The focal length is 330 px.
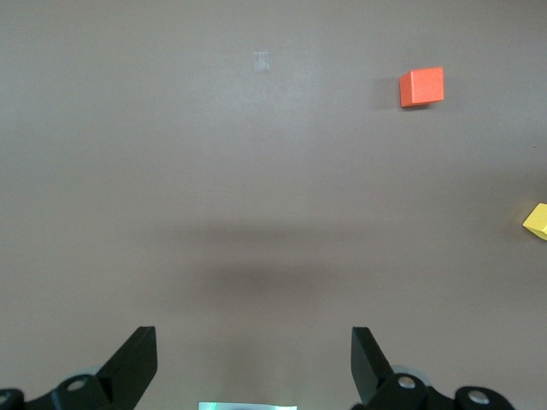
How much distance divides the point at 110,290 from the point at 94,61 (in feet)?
1.317

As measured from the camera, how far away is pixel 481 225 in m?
0.594

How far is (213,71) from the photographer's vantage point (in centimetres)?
54.3

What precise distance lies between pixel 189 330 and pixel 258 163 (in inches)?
13.40

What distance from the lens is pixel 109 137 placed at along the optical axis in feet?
1.840

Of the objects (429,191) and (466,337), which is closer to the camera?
(429,191)

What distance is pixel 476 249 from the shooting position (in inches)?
23.69

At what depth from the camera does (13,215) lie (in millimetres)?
583

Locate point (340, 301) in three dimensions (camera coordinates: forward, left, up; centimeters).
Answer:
(61.7, -12.0, -17.2)

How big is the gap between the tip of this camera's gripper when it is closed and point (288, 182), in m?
0.428

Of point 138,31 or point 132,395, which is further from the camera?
point 138,31

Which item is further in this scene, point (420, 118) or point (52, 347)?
point (52, 347)

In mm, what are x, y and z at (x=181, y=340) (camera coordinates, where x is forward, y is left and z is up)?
(629, 181, -251)

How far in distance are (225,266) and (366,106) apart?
1.225ft

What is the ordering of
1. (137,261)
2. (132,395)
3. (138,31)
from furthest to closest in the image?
(137,261)
(138,31)
(132,395)

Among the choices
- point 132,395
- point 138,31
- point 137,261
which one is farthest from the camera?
point 137,261

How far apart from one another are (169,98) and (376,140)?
356 mm

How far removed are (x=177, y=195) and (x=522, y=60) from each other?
0.623 metres

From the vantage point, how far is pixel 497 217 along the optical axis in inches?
23.28

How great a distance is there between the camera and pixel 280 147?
1.857 ft

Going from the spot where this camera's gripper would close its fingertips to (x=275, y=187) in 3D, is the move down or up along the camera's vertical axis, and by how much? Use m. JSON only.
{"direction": "up", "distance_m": 0.099}

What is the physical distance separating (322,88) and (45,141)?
47.9 centimetres

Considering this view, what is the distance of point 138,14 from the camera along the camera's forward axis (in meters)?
0.526

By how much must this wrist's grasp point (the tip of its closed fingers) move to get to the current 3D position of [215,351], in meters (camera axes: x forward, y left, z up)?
(0.470, 0.106, -0.212)

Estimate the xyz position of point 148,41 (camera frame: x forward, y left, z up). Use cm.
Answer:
(53.4, 20.8, 27.2)

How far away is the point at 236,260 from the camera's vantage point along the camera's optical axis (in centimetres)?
60.1

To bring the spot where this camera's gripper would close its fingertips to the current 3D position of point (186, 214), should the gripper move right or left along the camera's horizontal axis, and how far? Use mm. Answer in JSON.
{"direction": "left", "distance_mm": 148}
